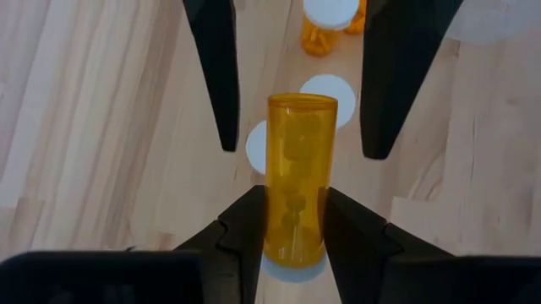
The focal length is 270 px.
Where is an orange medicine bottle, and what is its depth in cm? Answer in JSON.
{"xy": [297, 169], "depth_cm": 8.7}
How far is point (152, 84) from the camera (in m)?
0.28
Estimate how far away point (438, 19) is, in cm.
7.3
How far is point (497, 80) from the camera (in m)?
0.29
